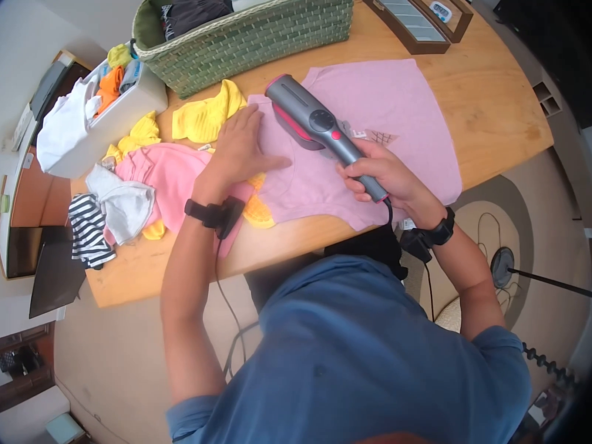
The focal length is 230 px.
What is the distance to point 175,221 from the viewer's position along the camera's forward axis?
0.380 m

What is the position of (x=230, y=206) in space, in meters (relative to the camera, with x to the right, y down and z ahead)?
(-0.101, -0.025, 0.343)

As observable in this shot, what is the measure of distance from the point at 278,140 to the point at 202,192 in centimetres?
16.7

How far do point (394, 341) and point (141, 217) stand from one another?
464 millimetres

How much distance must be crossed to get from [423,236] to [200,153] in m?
0.410

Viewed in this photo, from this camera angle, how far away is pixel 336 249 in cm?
68.4

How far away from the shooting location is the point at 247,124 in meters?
0.353

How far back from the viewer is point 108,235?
36.8 centimetres

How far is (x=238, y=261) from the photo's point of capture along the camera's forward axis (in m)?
0.393

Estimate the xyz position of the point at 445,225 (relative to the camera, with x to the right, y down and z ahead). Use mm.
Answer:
(231, 5, 296)

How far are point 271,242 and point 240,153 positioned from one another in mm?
158

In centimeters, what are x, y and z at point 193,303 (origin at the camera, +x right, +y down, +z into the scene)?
(-15.2, 12.4, 30.3)

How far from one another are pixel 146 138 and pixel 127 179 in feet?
0.315

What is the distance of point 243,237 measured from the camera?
1.279 feet

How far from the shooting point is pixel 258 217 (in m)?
0.391

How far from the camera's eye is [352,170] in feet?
0.953

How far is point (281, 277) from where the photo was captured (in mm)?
576

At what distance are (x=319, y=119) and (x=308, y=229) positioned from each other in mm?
183
